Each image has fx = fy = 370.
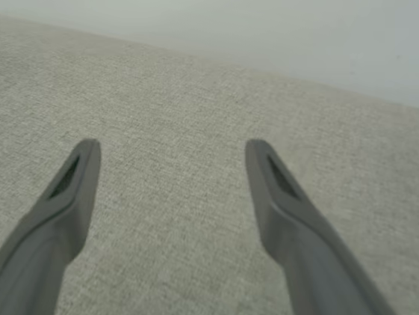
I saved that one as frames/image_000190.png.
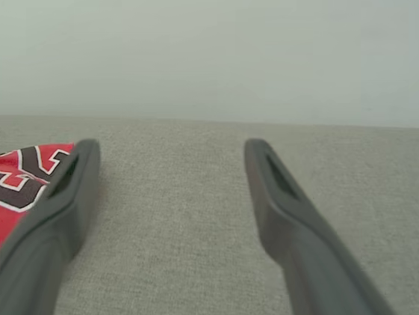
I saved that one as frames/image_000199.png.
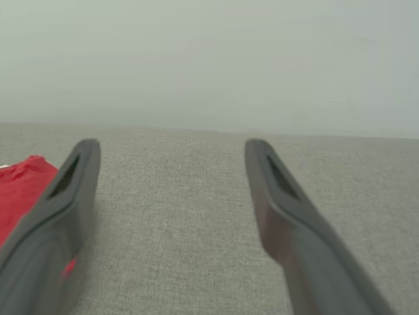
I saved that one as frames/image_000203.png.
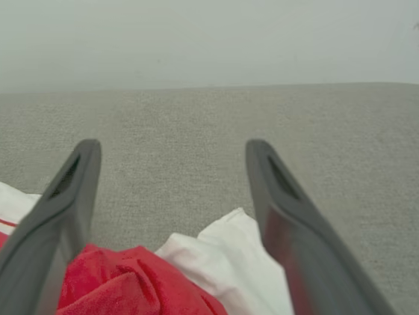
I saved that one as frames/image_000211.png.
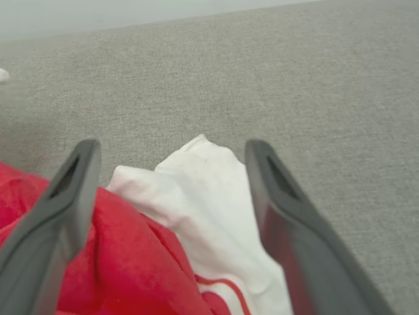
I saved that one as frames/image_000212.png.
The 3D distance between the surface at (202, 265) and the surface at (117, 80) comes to 0.198 metres.
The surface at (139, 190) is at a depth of 0.192 metres.
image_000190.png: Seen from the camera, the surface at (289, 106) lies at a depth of 0.247 metres.
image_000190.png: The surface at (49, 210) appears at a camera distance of 0.077 metres.
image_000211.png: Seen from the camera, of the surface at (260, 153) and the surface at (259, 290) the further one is the surface at (259, 290).
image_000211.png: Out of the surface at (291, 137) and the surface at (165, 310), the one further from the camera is the surface at (291, 137).
